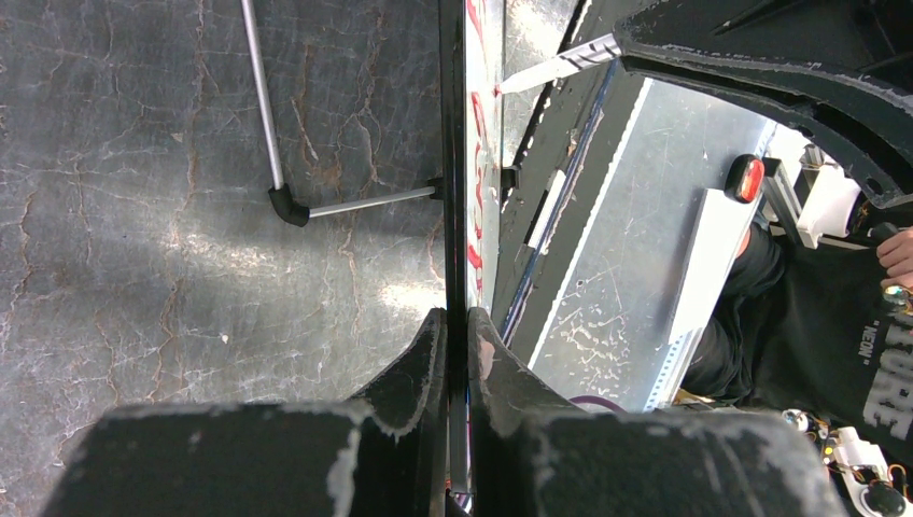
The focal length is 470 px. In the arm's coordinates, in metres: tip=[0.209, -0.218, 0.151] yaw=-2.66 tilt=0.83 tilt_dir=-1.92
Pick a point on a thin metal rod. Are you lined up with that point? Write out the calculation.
Thin metal rod: at (255, 56)
Spot straight below the gripper: (293, 222)
Gap right in the image ≈ -0.009 m
Gap up in the image ≈ 0.082 m
Image right, in the arm's axes = (cos(yaw), sin(yaw)) = (cos(-2.66), sin(-2.66)) = (-0.886, -0.463)
Image up, in the arm's axes = (-sin(yaw), cos(yaw)) = (0.463, -0.886)
Move = gap right × image right + gap up × image up = -0.009 × (-0.886, -0.463) + 0.082 × (0.463, -0.886) = (0.046, -0.068) m
New position = tip + move = (0.209, -0.218) + (0.046, -0.068) = (0.255, -0.286) m
Distance to move = √(0.046² + (-0.068)²) = 0.082 m
Lined up (within 0.02 m)? 0.082 ≥ 0.02, so no
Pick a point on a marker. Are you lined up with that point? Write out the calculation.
Marker: at (598, 51)
Spot straight below the gripper: (293, 222)
Gap right in the image ≈ 0.099 m
Gap up in the image ≈ 0.083 m
Image right, in the arm's axes = (cos(yaw), sin(yaw)) = (cos(-2.66), sin(-2.66)) = (-0.886, -0.463)
Image up, in the arm's axes = (-sin(yaw), cos(yaw)) = (0.463, -0.886)
Move = gap right × image right + gap up × image up = 0.099 × (-0.886, -0.463) + 0.083 × (0.463, -0.886) = (-0.049, -0.119) m
New position = tip + move = (0.209, -0.218) + (-0.049, -0.119) = (0.160, -0.337) m
Distance to move = √((-0.049)² + (-0.119)²) = 0.129 m
Lined up (within 0.02 m)? 0.129 ≥ 0.02, so no
